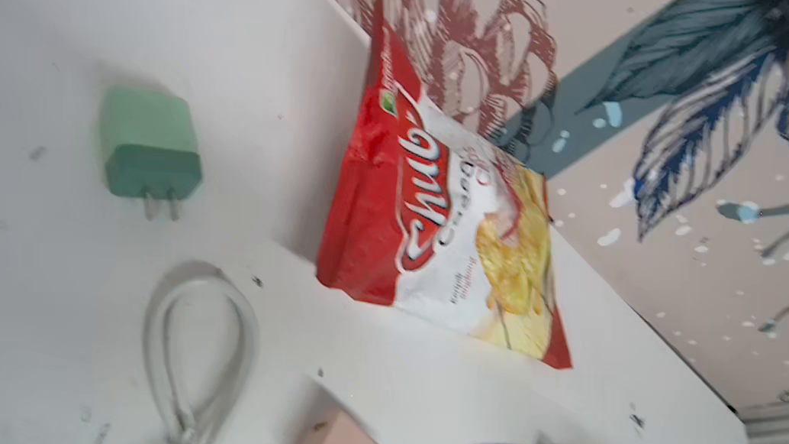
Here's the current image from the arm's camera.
Suppose a toy car drives from the teal plug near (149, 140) straight to the photo's left side. Does it have to cross the middle of the photo?
no
Left or right: which direction should I push the teal plug to close its gap with the photo's centre line?
right
